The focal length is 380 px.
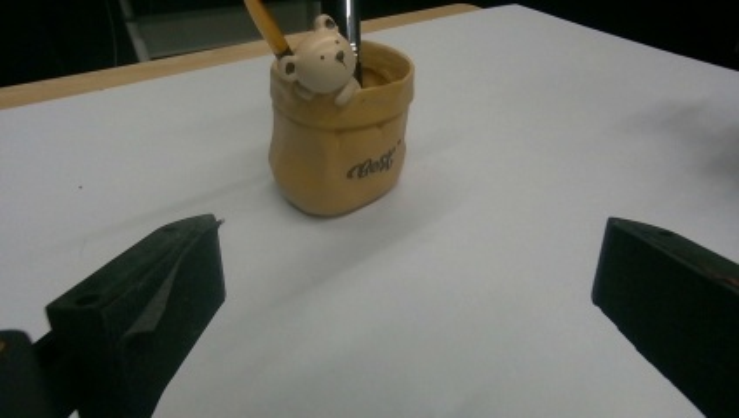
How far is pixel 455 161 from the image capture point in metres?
0.275

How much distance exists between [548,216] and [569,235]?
1.7 cm

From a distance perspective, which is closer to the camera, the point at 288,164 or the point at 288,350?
the point at 288,350

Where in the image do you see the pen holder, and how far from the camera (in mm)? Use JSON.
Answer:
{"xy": [338, 138], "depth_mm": 188}

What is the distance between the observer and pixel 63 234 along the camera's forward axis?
7.97 inches

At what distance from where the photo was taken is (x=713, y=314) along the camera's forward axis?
6.4cm

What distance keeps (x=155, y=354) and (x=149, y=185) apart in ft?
0.675

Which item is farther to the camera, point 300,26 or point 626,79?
point 300,26

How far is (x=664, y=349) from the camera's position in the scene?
0.236ft

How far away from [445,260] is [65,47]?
1654 millimetres

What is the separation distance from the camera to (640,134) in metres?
0.317

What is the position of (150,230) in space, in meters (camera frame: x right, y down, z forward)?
(-0.121, 0.012, 0.209)

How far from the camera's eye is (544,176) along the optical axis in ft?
0.878

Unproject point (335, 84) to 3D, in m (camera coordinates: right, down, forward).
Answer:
(-0.014, -0.054, 0.165)

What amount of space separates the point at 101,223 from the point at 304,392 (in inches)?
5.99

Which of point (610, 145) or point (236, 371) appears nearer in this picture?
point (236, 371)

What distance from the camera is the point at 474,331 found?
0.175m

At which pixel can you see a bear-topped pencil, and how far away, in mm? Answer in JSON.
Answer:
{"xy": [318, 58], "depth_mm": 156}

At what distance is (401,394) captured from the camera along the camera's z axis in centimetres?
15.2
